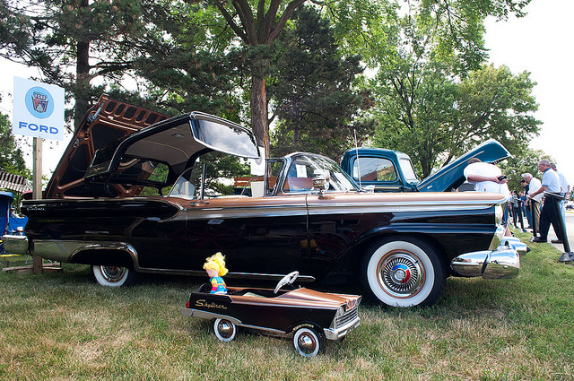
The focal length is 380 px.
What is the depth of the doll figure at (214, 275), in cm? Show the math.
Opposite edges: (215, 253), (224, 294)
Actual size ≈ 34.7 cm
Size in pixels = √((224 − 215)² + (294 − 253)²) = 42 px
Distance = focal length × actual size ÷ size in pixels = 380 × 34.7 ÷ 42 = 314.0 cm
